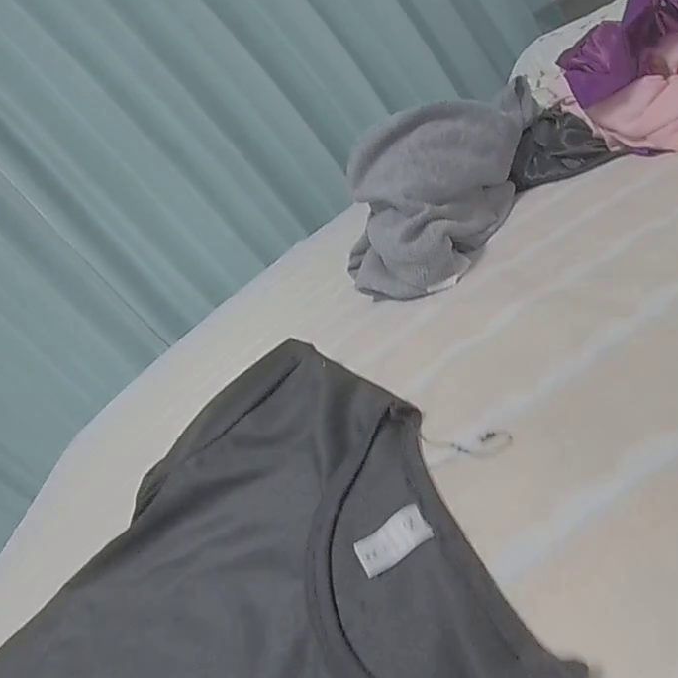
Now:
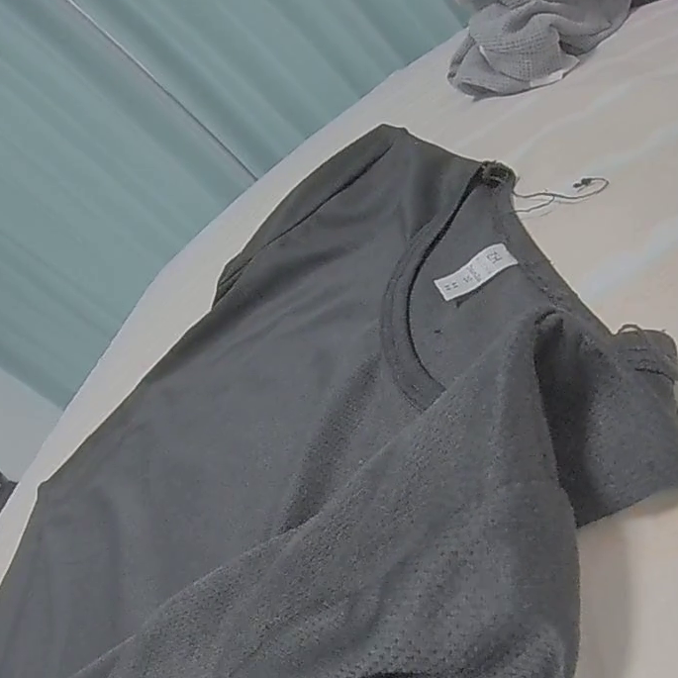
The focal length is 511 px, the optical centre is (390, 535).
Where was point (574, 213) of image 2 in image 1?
[482, 473]
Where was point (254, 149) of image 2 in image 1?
[162, 312]
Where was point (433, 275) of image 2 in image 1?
[351, 534]
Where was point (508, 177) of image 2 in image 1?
[414, 416]
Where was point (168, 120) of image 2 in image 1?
[82, 284]
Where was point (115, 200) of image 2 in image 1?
[30, 361]
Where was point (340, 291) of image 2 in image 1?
[260, 534]
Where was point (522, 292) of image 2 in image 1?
[440, 570]
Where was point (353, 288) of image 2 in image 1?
[273, 535]
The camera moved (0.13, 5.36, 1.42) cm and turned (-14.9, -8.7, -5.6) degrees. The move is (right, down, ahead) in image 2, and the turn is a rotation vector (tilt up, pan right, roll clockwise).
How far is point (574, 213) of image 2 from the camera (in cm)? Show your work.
Match in image 1: (482, 473)
Lens distortion: too large to triangulate
Depth: about 17.5 cm
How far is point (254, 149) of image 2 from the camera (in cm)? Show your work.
Match in image 1: (162, 312)
Lens distortion: too large to triangulate
Depth: about 133.4 cm
